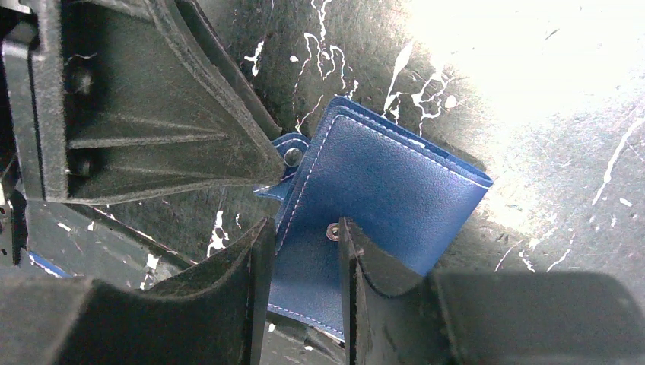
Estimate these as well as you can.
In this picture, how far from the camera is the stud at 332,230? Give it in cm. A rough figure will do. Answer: Estimated at 15 centimetres.
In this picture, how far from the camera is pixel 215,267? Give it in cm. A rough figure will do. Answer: Estimated at 9 centimetres.
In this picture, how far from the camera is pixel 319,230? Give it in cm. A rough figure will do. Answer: Estimated at 15 centimetres.
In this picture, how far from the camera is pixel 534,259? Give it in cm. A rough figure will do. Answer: Estimated at 15 centimetres.
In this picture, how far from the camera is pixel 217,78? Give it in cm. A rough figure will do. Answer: Estimated at 10 centimetres.
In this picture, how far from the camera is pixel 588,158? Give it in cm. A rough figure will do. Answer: Estimated at 13 centimetres.
